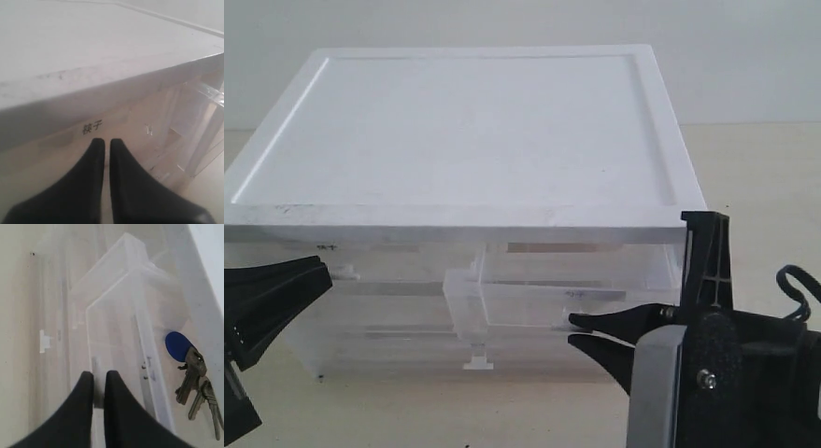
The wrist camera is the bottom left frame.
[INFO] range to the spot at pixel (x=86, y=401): 8.7 centimetres
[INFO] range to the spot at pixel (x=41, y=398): 26.1 centimetres
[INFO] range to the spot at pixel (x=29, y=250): 32.7 centimetres
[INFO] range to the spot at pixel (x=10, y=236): 31.0 centimetres
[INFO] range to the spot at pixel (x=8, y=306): 27.1 centimetres
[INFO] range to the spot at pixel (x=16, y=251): 31.0 centimetres
